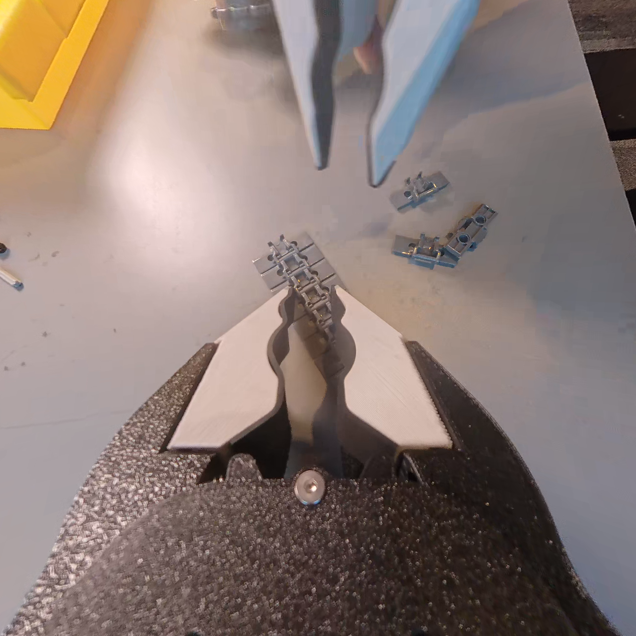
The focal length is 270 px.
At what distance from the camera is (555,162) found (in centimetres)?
17.1

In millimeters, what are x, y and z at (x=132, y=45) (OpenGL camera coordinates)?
(-156, 230, -225)

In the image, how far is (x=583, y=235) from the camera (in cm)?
15.7

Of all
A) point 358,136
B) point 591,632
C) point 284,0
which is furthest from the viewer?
point 358,136

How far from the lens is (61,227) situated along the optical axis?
0.181 meters

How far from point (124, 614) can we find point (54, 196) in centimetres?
25.3

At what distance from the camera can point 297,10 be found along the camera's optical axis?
10.1 cm

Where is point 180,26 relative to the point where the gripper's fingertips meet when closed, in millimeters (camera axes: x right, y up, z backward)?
(-117, 234, -75)

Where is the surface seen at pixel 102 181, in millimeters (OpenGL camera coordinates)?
(-153, 97, -189)

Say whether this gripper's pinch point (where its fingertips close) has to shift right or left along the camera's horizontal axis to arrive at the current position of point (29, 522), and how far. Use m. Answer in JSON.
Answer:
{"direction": "left", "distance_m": 0.145}

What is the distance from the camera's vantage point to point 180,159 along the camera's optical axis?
191mm

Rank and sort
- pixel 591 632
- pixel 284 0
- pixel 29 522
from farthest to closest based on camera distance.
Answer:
pixel 29 522 → pixel 284 0 → pixel 591 632

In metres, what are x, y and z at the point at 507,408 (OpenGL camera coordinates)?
(0.097, -0.046, -0.136)

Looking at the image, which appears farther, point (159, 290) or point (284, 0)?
point (159, 290)

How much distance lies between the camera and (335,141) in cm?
18.7

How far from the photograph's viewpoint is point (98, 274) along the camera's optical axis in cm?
17.0

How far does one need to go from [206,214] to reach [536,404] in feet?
0.722

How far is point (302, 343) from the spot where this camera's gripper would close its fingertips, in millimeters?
30

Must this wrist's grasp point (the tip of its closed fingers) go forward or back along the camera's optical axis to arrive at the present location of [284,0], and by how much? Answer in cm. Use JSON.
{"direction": "back", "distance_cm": 5.1}

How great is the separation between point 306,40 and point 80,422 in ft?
0.698

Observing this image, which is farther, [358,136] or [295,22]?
[358,136]

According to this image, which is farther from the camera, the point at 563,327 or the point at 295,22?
the point at 563,327

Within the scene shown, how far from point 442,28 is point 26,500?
26.9 centimetres

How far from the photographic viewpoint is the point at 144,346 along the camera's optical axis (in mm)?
156

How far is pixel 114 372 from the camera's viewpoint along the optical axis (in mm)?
153

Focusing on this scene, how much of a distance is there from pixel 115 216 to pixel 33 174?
0.080m

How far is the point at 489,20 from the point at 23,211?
0.374m
